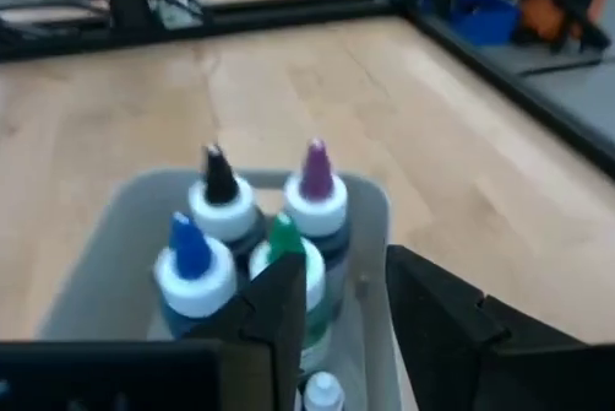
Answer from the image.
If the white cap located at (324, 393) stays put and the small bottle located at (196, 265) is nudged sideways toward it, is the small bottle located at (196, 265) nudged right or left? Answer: right
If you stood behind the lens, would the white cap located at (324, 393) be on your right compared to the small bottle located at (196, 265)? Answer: yes
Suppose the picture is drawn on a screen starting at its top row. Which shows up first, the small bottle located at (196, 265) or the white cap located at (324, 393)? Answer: the small bottle
